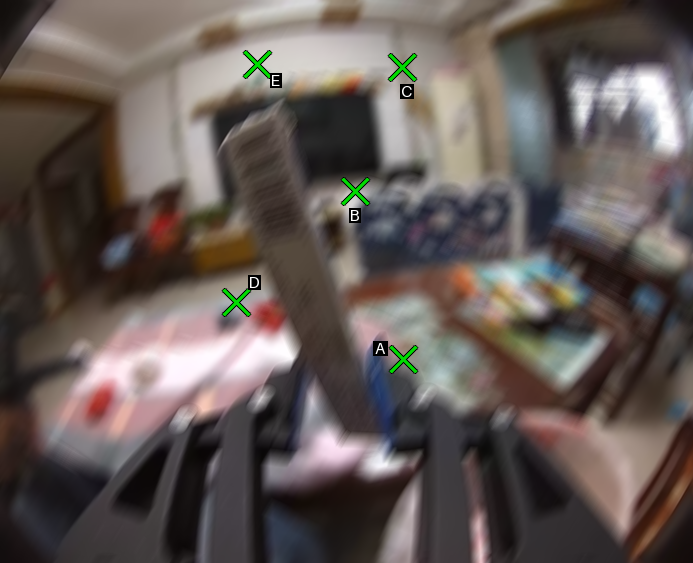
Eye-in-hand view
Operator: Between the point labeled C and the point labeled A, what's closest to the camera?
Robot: the point labeled A
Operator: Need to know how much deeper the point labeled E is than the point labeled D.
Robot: 4.2 ft
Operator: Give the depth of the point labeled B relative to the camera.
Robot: 7.1 ft
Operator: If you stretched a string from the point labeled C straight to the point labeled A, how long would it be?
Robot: 10.1 ft
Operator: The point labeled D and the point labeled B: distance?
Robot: 5.6 ft
